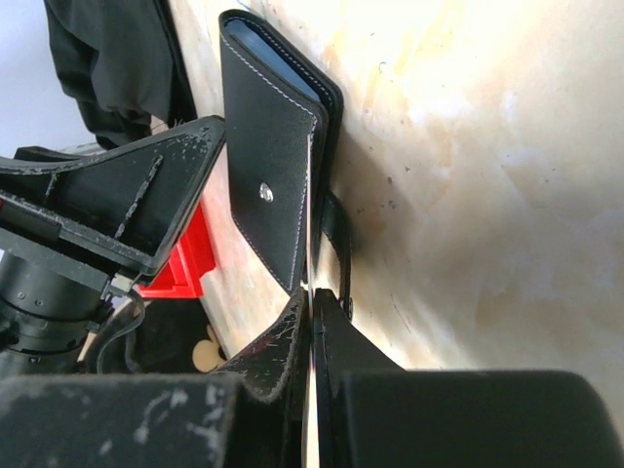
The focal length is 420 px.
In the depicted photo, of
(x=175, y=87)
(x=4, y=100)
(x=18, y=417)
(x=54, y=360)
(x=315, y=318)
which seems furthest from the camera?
(x=4, y=100)

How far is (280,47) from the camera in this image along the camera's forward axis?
5.94 inches

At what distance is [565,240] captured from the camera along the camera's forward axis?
0.082m

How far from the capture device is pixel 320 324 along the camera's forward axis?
0.106 meters

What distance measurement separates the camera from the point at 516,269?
0.096 meters

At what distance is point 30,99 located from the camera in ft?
2.309

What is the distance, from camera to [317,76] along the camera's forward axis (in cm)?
13.9

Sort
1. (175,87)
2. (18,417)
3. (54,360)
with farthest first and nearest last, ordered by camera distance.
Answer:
(175,87) > (54,360) > (18,417)

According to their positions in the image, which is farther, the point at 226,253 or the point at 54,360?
the point at 226,253

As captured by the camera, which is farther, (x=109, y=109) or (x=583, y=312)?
(x=109, y=109)

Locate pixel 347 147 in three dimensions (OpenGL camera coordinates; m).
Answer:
(0.012, 0.030, -0.144)

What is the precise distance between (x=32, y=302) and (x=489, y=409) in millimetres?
252

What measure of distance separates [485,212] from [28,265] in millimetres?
223

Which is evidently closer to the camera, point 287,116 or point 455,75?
point 455,75

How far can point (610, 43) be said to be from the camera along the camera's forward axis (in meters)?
0.065

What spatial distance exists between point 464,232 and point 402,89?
1.63 inches

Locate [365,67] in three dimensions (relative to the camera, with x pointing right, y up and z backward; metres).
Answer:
(0.016, 0.048, -0.122)

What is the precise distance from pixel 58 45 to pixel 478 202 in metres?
0.537

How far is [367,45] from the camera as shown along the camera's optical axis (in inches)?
4.65

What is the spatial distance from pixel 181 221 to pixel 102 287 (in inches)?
1.99

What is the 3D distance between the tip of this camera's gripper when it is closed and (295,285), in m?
0.034

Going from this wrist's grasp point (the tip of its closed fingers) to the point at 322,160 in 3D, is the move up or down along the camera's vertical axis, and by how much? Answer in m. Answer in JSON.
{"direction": "up", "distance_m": 0.047}

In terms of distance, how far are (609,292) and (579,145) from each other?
1.12 inches

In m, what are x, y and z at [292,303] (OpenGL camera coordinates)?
(-0.006, -0.021, -0.125)

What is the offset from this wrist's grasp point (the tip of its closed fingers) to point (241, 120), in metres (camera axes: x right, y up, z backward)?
(-0.031, 0.068, -0.027)

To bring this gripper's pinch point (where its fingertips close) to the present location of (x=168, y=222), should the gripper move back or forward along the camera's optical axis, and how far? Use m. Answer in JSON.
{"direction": "forward", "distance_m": 0.077}

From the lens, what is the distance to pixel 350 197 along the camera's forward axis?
0.154 metres
